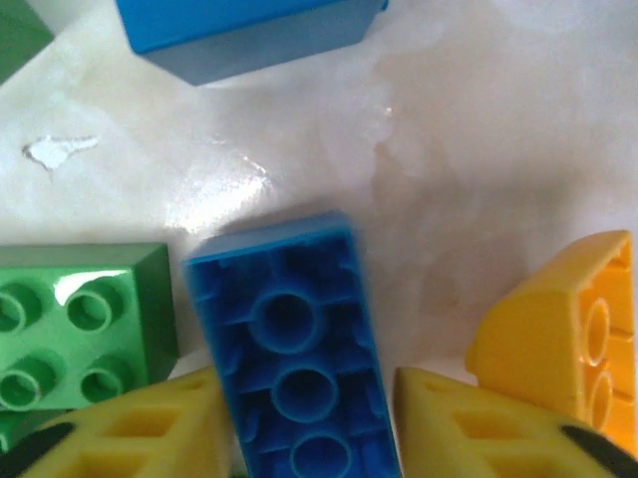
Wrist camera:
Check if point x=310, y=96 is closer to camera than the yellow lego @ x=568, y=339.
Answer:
Nope
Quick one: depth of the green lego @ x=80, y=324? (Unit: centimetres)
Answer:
7.5 centimetres
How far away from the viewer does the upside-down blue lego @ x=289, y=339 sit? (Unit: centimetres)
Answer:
8.0 centimetres
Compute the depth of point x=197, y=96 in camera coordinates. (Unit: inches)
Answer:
3.4 inches
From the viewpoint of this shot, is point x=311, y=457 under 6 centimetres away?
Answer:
Nope
